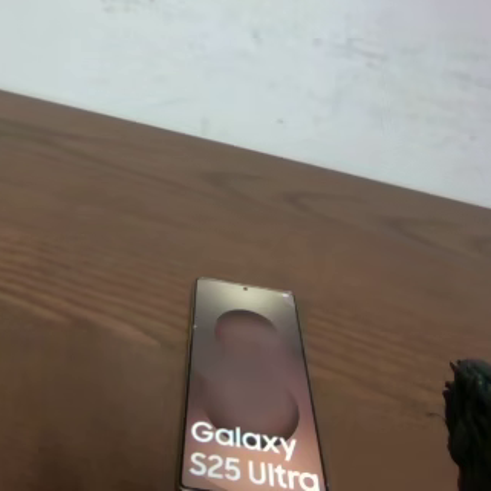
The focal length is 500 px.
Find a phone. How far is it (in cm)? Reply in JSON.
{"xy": [251, 444], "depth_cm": 26.1}
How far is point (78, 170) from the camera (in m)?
0.489
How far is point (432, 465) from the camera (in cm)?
28.3
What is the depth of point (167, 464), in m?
0.254
